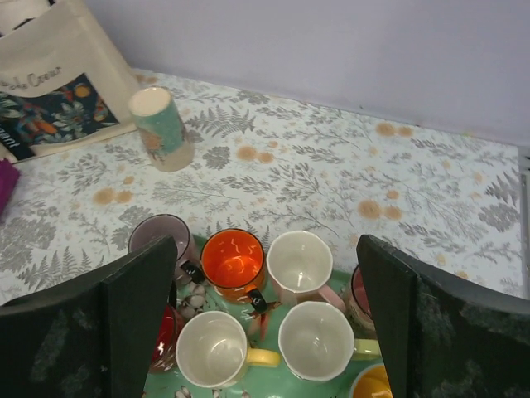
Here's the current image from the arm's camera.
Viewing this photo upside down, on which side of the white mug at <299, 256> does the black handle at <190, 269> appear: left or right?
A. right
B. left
A
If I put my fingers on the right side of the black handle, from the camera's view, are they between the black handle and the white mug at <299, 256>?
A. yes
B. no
A
